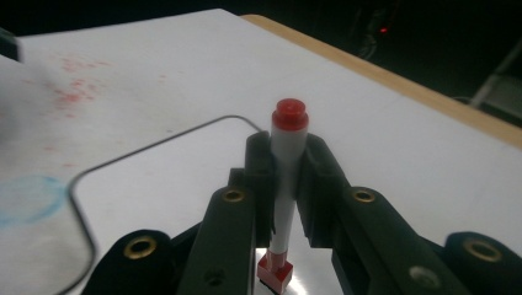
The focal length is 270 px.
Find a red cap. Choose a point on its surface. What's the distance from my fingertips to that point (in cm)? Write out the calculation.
Where the fingertips would meet: at (281, 162), depth ≈ 11.2 cm
Red cap: at (288, 116), depth ≈ 8.0 cm
Ahead = object depth − fingertip depth = 8.0 − 11.2 = -3.2 cm
Right of the fingertips ≈ 0.0 cm
Down from the fingertips ≈ -1.6 cm
Distance = √(ahead² + right² + down²) = √((-3.2)² + 0.0² + (-1.6)²) = 3.6 cm
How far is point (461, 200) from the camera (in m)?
0.222
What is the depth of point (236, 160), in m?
0.225
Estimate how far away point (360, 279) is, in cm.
6.4
